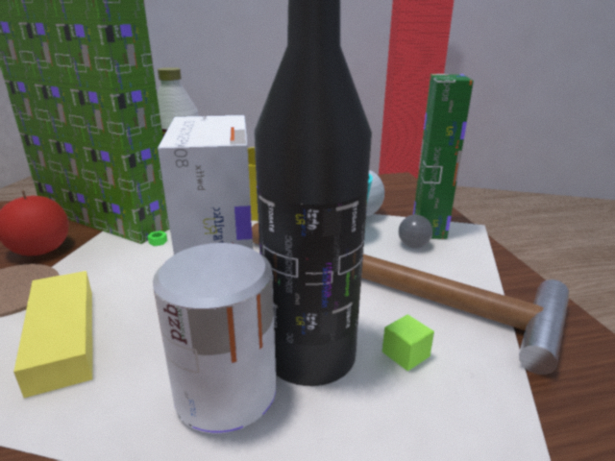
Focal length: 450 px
Weighing the can at (217, 334) against point (85, 172) for camera distance, the nearer is the can at (217, 334).
Weighing the ball at (415, 231) against the box at (207, 181) for camera distance, the nearer is the box.
Weighing point (278, 253) against the nut at (158, 238) for camera distance, the nearer is point (278, 253).
Weighing point (129, 123) against point (402, 44) for camera distance, the nearer is point (129, 123).
